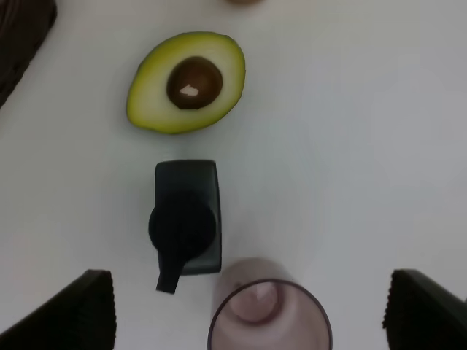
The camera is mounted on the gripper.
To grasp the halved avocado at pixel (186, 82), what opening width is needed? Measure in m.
roughly 0.075 m
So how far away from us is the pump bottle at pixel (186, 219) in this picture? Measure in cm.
roughly 20.0 cm
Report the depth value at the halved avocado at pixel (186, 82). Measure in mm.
roughly 290 mm
